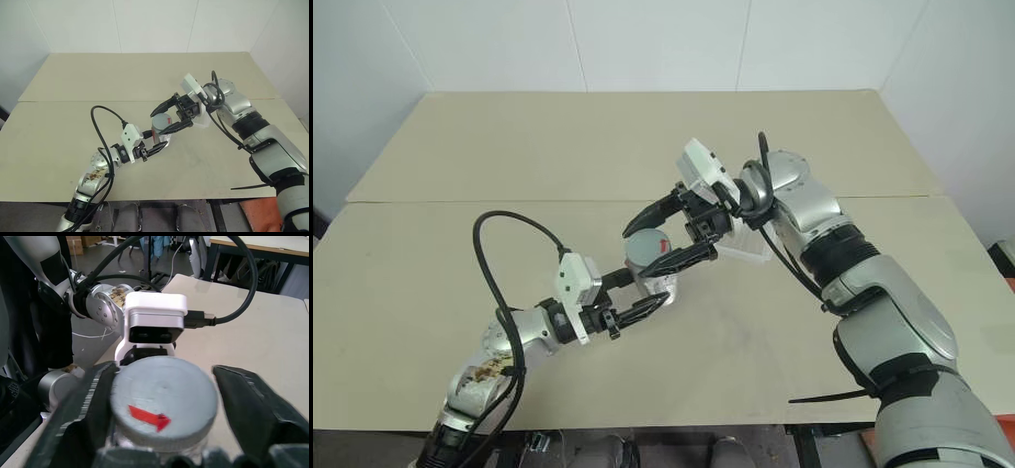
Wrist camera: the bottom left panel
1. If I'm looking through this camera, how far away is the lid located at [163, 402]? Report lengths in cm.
7.9 centimetres
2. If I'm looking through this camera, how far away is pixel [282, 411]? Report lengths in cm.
6.1 centimetres
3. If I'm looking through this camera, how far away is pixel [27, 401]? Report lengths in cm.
36.4 centimetres
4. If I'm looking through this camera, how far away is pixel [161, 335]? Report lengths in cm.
15.1 centimetres
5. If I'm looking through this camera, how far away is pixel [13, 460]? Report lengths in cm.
18.5 centimetres
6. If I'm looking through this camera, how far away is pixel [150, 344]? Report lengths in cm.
18.1 centimetres
